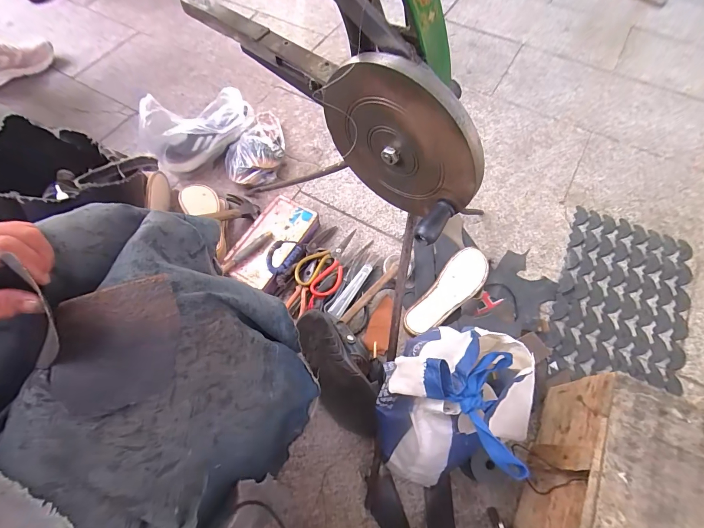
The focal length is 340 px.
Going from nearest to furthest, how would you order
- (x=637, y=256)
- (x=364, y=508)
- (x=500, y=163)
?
(x=364, y=508) < (x=637, y=256) < (x=500, y=163)

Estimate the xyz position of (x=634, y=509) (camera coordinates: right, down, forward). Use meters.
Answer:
(0.307, 0.267, 0.367)

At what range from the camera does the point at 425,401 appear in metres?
0.42

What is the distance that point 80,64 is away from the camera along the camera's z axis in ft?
4.10

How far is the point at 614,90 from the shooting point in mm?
952

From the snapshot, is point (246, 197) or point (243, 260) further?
point (246, 197)

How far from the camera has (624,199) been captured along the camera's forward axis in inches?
32.04

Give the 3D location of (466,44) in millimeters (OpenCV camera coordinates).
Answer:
(363, -694, 1066)

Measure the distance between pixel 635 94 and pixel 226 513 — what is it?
1334 millimetres

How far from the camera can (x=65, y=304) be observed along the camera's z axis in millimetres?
273

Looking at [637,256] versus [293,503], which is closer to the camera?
[293,503]

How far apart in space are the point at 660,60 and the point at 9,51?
2.01 m

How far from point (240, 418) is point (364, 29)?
1.314ft

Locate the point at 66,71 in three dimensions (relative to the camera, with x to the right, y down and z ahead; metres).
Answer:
(-1.035, -0.697, 1.223)

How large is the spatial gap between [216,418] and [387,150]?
12.59 inches

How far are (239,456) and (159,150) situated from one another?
29.81 inches

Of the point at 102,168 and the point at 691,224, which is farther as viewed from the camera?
the point at 691,224

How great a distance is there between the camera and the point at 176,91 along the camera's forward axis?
1.10 m

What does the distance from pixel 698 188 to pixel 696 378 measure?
485mm

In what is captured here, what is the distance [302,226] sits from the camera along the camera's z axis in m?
0.77

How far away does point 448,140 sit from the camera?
264 mm

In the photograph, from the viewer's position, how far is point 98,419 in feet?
0.81

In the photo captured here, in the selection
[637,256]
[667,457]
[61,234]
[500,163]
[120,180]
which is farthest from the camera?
[500,163]
